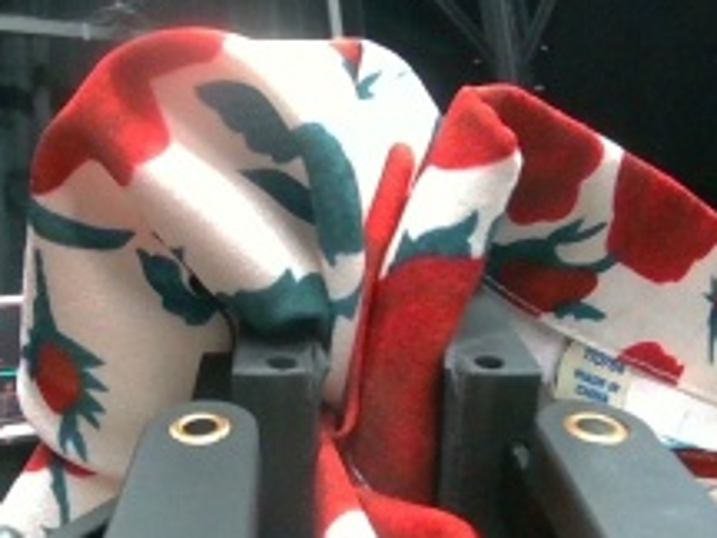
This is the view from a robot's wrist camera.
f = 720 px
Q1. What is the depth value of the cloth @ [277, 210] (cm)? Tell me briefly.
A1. Looking through the camera, the cloth @ [277, 210] is about 9.1 cm away.

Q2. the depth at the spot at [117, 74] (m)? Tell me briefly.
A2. The camera sees the spot at [117, 74] at a depth of 0.088 m.

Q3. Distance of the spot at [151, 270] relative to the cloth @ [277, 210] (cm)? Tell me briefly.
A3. The cloth @ [277, 210] and the spot at [151, 270] are 1.9 cm apart.

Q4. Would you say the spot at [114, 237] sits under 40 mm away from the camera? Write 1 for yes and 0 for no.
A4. 0

